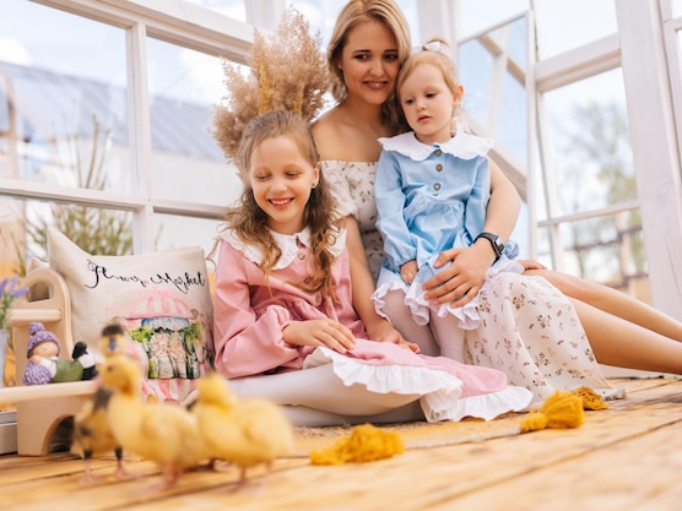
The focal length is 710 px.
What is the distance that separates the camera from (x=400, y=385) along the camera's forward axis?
1490 millimetres

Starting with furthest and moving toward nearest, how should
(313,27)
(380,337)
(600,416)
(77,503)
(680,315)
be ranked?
(313,27) → (680,315) → (380,337) → (600,416) → (77,503)

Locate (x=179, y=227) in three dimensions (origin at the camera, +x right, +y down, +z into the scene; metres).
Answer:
(-0.49, -0.08, 2.14)

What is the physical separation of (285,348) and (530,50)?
1683 mm

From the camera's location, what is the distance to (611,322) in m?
1.73

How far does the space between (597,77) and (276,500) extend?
214cm

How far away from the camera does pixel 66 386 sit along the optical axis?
1.24 metres

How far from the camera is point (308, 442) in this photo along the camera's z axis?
134 cm

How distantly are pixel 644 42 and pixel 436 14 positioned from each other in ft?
2.97

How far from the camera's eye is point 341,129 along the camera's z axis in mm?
2160

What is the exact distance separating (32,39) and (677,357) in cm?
183

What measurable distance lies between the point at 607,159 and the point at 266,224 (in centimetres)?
136

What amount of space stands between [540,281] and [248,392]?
2.53ft

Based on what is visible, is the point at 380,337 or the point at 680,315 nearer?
the point at 380,337

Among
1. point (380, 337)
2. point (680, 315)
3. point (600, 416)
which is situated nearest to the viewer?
point (600, 416)

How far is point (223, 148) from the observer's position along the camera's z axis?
2083mm

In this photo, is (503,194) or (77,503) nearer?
(77,503)

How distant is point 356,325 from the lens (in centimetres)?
183

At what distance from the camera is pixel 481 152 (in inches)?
79.3

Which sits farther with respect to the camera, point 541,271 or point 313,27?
point 313,27

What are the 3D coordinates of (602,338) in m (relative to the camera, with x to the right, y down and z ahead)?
(0.64, 0.20, 1.73)

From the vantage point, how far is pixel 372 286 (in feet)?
6.20

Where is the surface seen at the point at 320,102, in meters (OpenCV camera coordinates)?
(-0.06, -0.48, 2.20)
